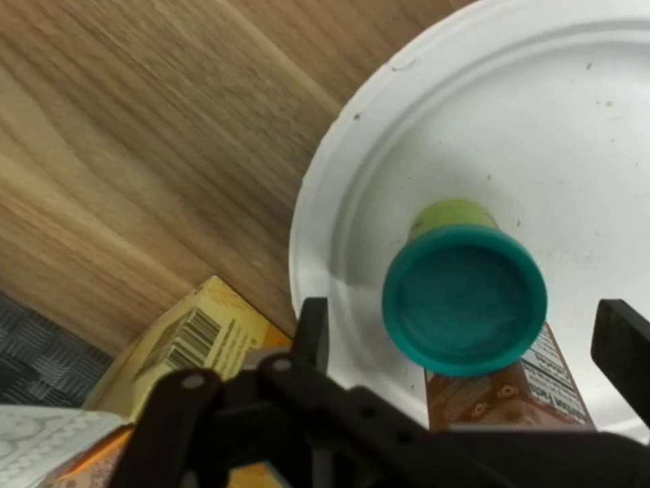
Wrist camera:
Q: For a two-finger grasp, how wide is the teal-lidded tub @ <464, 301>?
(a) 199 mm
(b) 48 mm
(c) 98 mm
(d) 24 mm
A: b
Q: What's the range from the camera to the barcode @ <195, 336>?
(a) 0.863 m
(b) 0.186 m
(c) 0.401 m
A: b
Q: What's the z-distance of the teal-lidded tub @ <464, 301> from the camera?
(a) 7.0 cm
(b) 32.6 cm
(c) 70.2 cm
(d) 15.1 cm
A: d
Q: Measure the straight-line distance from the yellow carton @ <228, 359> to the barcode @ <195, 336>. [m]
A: 0.016 m
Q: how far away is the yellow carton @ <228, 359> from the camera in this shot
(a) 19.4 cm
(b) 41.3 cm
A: a
